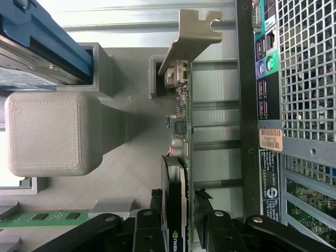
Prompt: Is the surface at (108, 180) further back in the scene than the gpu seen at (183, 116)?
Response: yep

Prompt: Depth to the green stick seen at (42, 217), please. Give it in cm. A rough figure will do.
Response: 20 centimeters

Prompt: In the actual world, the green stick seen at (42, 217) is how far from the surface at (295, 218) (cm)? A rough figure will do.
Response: 23 centimeters

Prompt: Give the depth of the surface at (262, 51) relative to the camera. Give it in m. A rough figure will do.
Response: 0.19 meters

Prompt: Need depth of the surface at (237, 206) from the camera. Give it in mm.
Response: 220 millimeters

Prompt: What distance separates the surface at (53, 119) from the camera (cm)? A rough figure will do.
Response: 7 centimeters

